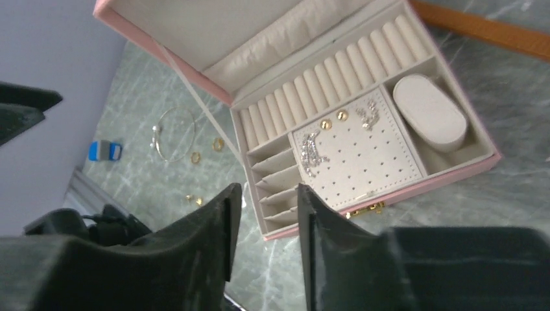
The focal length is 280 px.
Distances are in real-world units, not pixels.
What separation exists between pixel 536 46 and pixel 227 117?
0.394m

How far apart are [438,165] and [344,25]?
0.171 m

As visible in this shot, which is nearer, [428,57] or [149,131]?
[428,57]

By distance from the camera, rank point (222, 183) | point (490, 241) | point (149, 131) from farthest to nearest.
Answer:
1. point (149, 131)
2. point (222, 183)
3. point (490, 241)

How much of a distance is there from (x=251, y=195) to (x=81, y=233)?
32.9 centimetres

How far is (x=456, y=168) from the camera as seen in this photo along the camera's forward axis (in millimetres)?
220

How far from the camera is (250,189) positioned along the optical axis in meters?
0.319

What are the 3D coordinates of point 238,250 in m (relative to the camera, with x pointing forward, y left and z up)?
(0.416, 0.062, -0.143)

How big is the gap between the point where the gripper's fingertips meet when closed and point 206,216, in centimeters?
5.6

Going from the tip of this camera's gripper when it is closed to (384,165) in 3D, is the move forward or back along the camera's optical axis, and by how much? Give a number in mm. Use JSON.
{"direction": "forward", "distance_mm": 105}

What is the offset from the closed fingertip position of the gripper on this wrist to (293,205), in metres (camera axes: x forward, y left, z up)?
(0.155, -0.020, -0.036)

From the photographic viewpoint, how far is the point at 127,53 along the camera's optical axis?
0.685m

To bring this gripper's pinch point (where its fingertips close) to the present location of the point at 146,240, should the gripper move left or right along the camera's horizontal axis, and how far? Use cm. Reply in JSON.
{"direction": "left", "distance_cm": 3.0}

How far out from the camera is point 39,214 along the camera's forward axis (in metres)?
0.681

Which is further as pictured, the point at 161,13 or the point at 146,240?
the point at 161,13

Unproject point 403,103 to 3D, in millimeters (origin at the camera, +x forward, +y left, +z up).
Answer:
(249, -110, 45)

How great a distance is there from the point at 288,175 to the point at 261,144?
0.172 ft

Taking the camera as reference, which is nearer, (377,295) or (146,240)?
(377,295)

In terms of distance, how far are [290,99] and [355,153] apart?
106mm

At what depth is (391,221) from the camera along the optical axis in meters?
0.315

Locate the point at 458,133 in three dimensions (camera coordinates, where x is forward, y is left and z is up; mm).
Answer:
(220, -141, 16)

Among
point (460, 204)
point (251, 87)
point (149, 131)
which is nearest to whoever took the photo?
point (460, 204)

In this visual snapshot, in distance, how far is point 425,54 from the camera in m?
0.260

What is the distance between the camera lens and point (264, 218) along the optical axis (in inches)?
12.20

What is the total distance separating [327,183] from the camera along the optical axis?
27.9 centimetres

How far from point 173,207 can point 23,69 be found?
447 mm

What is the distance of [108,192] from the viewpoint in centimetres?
62.6
